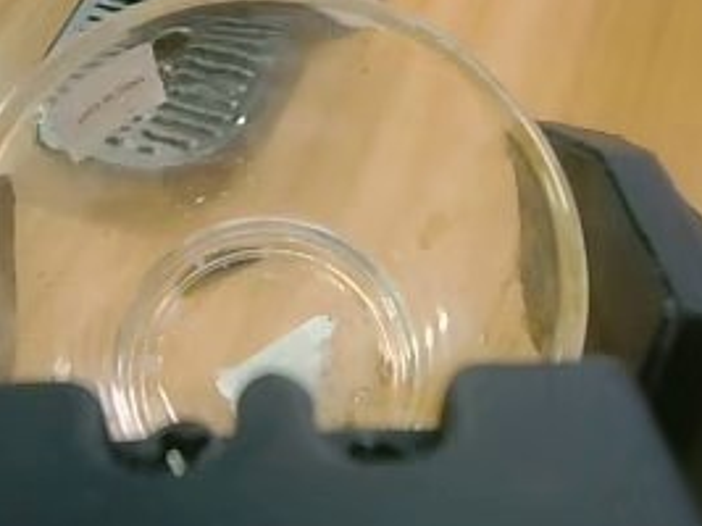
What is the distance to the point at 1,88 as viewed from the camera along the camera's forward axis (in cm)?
28.8

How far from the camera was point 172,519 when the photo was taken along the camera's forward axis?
4.9cm

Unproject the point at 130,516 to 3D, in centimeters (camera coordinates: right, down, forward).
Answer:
(-1.4, 1.6, 4.9)

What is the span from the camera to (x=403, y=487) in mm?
52

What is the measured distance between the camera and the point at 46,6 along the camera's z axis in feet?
1.000

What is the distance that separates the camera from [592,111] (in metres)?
0.264

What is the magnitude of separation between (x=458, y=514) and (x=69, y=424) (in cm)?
2.7

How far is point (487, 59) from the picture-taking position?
27.7 centimetres

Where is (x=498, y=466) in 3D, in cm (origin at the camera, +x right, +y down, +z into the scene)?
(1.0, 1.3, 5.4)

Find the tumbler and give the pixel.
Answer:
[261, 232]

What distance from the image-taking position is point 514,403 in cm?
5.8

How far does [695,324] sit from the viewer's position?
0.271ft
